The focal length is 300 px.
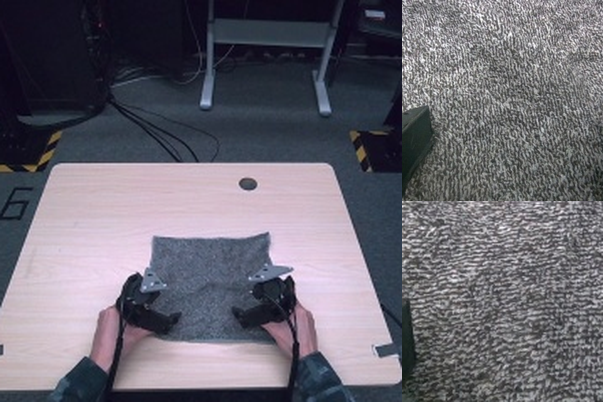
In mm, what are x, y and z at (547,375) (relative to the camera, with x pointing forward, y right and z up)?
(89, 14, -22)

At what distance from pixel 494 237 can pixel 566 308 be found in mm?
37

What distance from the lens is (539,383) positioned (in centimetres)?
8.8

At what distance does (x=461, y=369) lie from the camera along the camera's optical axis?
0.297ft

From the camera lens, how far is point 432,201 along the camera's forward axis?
119 mm

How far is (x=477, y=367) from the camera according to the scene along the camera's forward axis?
9.1 centimetres

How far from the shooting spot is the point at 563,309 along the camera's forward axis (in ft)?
0.318

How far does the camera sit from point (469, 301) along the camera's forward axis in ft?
0.326

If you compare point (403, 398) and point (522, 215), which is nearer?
point (403, 398)

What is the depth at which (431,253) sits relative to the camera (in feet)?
0.349

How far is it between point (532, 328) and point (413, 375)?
39 millimetres

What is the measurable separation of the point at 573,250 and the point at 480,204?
1.65 inches

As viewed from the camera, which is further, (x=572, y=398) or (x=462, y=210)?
(x=462, y=210)

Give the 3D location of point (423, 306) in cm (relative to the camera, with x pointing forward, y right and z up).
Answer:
(9.9, -2.6, -0.2)

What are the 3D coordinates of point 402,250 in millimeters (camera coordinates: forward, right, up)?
(106, -35, 18)

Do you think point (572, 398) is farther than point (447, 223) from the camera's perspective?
No

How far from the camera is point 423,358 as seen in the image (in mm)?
93

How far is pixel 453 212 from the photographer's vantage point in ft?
0.381

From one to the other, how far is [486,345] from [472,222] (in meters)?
0.049

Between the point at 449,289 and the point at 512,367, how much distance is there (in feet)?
0.111

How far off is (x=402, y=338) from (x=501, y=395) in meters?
0.032
